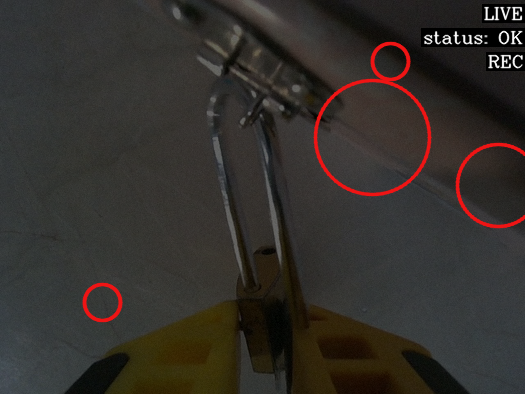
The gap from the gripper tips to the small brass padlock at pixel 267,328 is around 0.8 cm.
